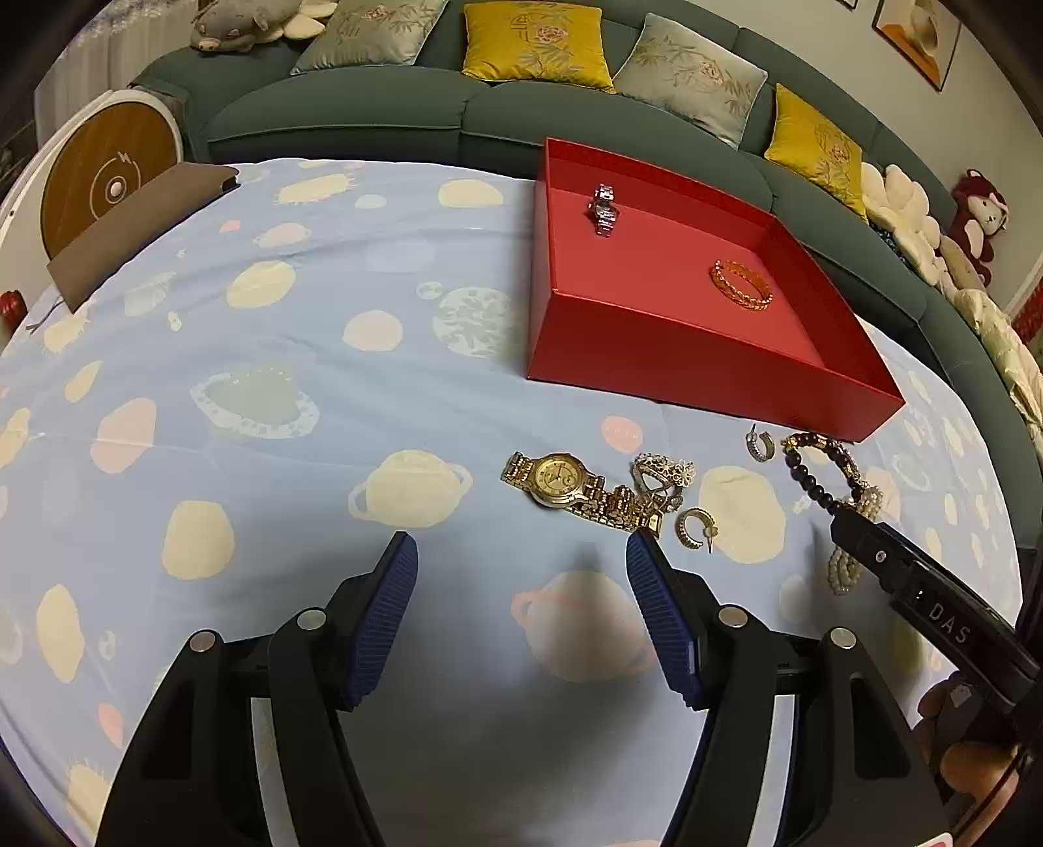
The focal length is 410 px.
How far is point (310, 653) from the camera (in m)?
0.062
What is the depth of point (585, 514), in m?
0.150
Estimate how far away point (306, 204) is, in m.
0.240
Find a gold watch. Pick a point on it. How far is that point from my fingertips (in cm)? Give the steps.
Where the fingertips would meet: pixel (522, 543), depth ≈ 13.1 cm
Gold watch: pixel (555, 481), depth ≈ 14.8 cm
Ahead = object depth - fingertip depth = 14.8 - 13.1 = 1.7 cm
Right of the fingertips ≈ 1.2 cm
Down from the fingertips ≈ -1.9 cm
Total distance = √(ahead² + right² + down²) = √(1.7² + 1.2² + (-1.9)²) = 2.8 cm
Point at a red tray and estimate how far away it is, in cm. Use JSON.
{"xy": [628, 313], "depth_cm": 14.2}
